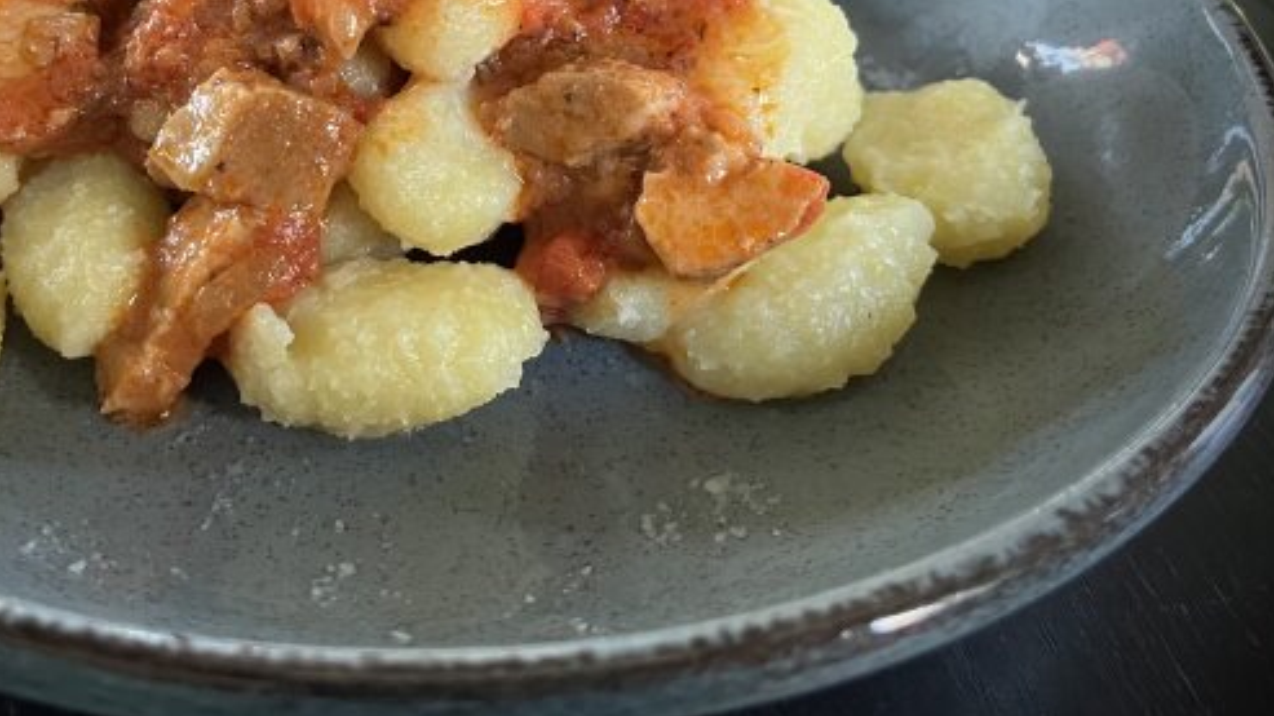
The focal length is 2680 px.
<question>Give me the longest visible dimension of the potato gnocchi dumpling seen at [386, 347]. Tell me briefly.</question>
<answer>37 mm.</answer>
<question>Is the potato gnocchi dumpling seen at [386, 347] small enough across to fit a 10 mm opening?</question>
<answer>no</answer>
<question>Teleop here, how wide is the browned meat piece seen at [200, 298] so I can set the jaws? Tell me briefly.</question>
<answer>My estimate is 13 mm.</answer>
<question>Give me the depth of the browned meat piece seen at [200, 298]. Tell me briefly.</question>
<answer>Close to 315 mm.</answer>
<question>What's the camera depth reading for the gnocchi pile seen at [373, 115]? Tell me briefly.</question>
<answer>Somewhere near 332 mm.</answer>
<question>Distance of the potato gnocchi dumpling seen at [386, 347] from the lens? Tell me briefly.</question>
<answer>It's roughly 312 mm from the lens.</answer>
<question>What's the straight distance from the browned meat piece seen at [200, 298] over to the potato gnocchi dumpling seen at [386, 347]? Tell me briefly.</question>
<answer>Straight line: 23 mm.</answer>
